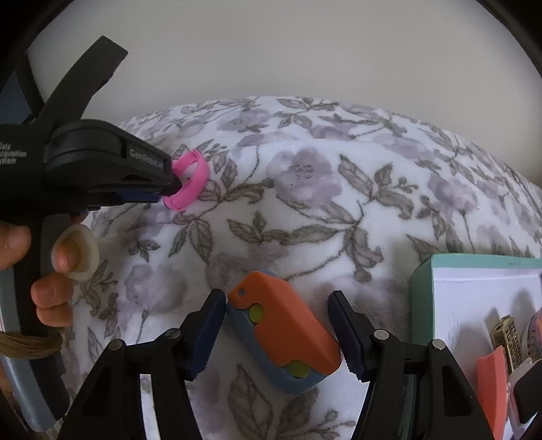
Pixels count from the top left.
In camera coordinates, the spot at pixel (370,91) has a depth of 23.2 centimeters.
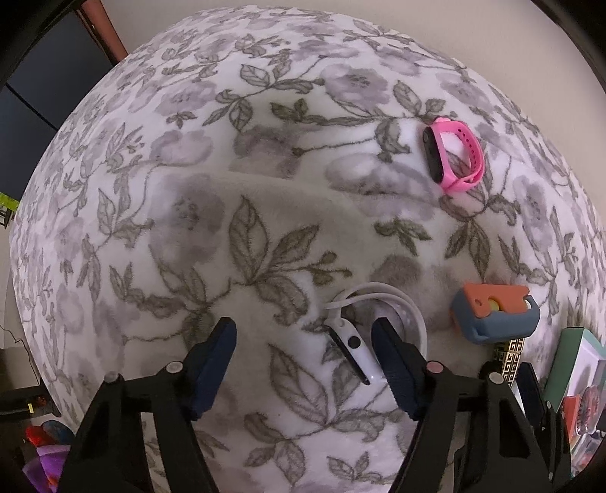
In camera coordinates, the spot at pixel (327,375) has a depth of 12.3 centimeters.
